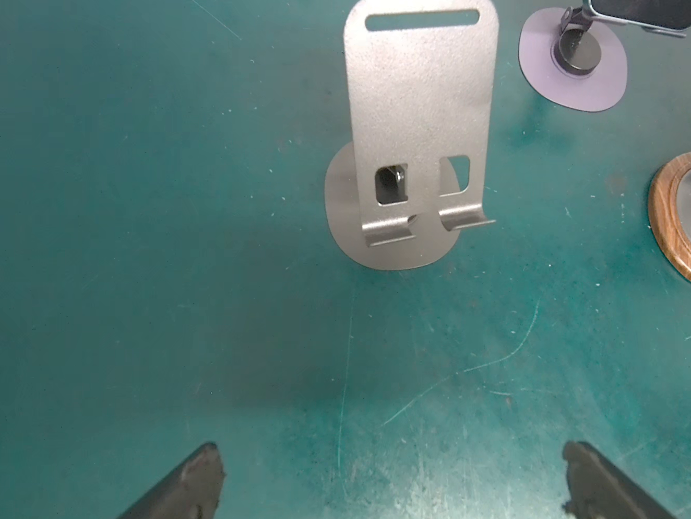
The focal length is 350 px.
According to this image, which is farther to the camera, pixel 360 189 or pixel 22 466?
pixel 22 466

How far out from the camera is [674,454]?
0.17 metres

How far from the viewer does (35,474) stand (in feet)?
0.58

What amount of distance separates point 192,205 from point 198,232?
0.02 metres

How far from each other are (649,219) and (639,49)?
133 mm

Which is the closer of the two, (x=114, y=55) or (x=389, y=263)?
(x=389, y=263)

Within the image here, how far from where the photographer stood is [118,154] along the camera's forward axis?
221mm

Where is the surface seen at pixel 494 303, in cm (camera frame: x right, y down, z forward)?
(8.7, 2.4, 19.3)

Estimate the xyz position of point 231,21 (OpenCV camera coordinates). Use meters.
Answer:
(-0.072, -0.146, 0.247)

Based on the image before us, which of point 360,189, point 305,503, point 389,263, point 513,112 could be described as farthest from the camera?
point 513,112

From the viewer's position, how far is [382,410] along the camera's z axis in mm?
179

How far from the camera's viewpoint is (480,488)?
0.17 meters

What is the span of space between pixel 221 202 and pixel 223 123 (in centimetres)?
4.8

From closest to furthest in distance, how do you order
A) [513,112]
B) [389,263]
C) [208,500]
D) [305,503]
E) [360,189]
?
[208,500]
[360,189]
[305,503]
[389,263]
[513,112]

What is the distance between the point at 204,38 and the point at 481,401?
267 mm

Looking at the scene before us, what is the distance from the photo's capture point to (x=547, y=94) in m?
0.23

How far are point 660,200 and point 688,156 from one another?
43 mm

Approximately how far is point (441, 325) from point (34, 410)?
20.0 cm

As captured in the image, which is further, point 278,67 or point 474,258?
point 278,67

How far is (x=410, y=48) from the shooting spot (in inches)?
4.93

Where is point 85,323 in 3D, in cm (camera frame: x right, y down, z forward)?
(-12.8, 3.1, 19.5)

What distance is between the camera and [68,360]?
191mm

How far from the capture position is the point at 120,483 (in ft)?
0.57
